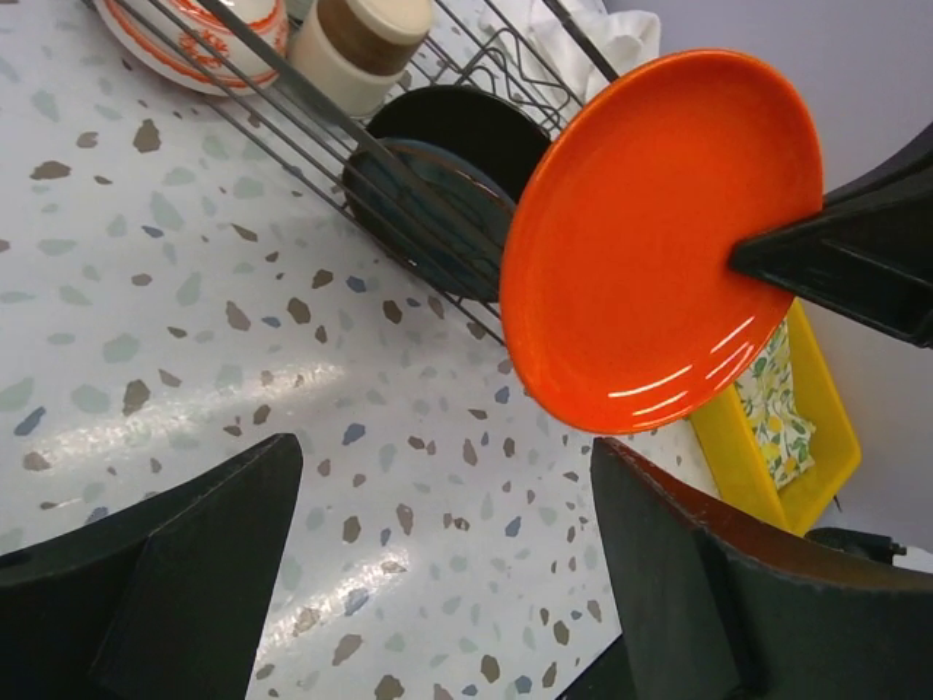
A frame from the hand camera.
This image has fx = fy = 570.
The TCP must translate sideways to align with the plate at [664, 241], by 9 cm right.
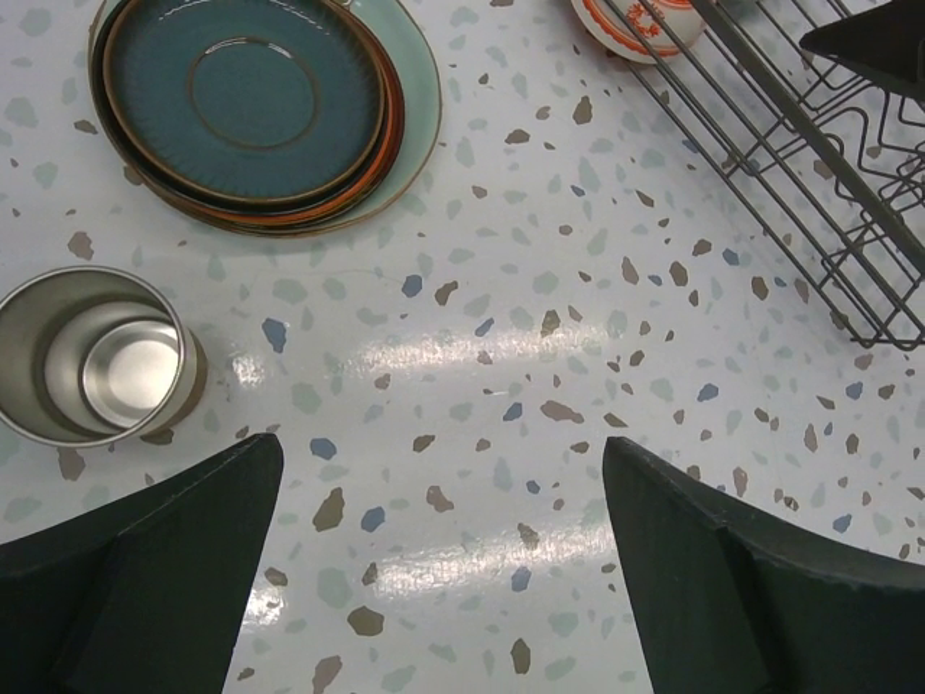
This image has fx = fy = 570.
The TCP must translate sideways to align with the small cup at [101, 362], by 20 cm left.
